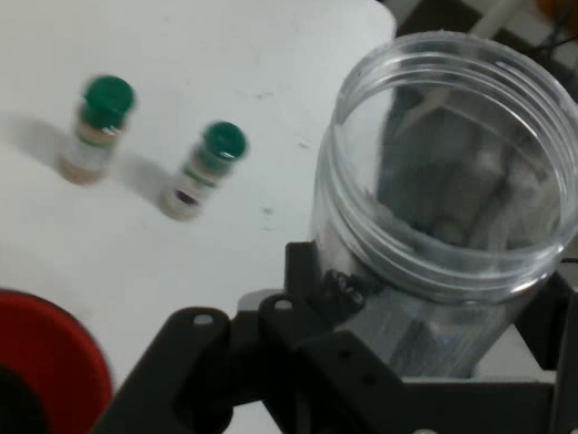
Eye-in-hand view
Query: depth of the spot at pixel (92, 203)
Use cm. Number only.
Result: 55.1
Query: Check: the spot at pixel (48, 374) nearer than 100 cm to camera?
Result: yes
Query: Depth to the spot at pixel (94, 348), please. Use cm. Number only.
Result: 43.4
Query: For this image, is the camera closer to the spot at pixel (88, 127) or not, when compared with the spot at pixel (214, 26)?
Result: yes
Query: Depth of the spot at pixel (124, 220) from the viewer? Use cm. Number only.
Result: 55.6
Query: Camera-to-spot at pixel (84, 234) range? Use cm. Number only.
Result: 53.6
